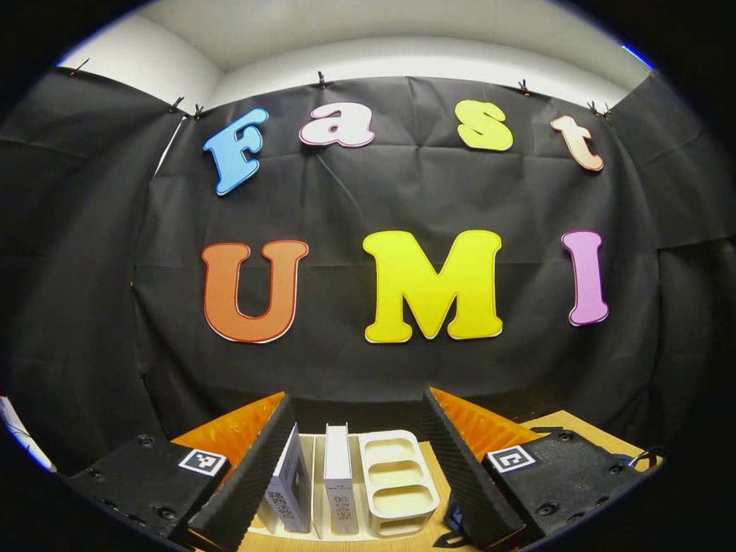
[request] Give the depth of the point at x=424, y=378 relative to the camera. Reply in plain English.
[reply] I'd say 55.9 cm.
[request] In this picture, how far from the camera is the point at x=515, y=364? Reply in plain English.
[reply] It's about 54.2 cm away.
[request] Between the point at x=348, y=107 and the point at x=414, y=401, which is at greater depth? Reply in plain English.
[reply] That would be the point at x=348, y=107.
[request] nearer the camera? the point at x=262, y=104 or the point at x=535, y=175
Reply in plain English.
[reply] It looks like the point at x=535, y=175 is nearer.
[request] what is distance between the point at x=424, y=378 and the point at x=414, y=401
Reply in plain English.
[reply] About 7.0 cm, straight-line.
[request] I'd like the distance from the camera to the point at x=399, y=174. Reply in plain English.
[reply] Maybe 60.7 cm.
